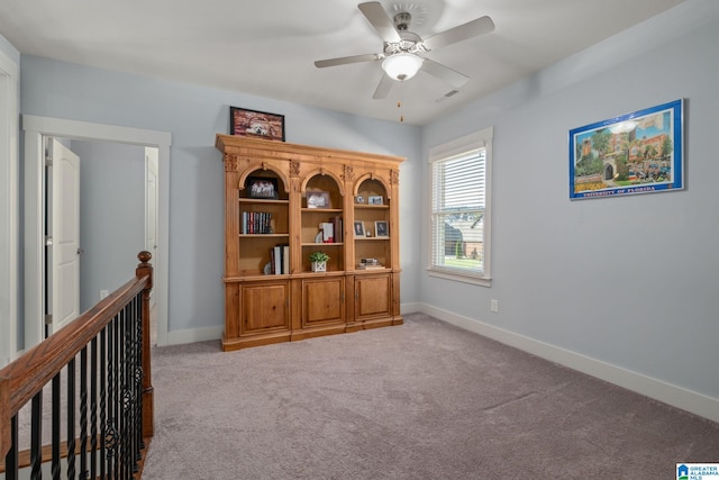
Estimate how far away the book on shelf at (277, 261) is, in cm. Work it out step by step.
Edges: (277, 245), (277, 274)
Real size ≈ 30.4 cm
Size in pixels = 274 - 245 = 29 px
Focal length ≈ 360 px
Depth = focal length × real size / size in pixels = 360 × 30.4 / 29 = 377.4 cm
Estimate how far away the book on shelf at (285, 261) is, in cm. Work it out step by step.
Edges: (286, 245), (286, 274)
Real size ≈ 30.5 cm
Size in pixels = 274 - 245 = 29 px
Depth = focal length × real size / size in pixels = 360 × 30.5 / 29 = 378.6 cm
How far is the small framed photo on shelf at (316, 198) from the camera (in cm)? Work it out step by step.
Edges: (306, 199), (330, 199)
Real size ≈ 27.5 cm
Size in pixels = 330 - 306 = 24 px
Depth = focal length × real size / size in pixels = 360 × 27.5 / 24 = 412.5 cm
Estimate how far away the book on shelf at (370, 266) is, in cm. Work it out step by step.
Edges: (357, 266), (384, 268)
Real size ≈ 33.5 cm
Size in pixels = √((384 - 357)² + (268 - 266)²) = 27 px
Depth = focal length × real size / size in pixels = 360 × 33.5 / 27 = 446.7 cm
